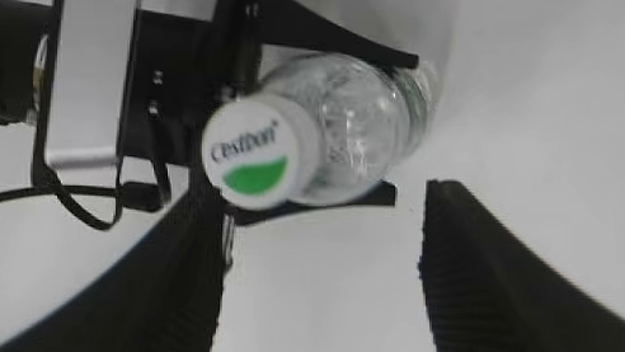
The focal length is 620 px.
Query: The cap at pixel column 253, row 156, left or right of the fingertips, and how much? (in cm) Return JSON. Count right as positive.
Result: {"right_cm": -2}
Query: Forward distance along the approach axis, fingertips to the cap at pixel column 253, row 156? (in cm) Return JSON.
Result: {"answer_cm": 5}
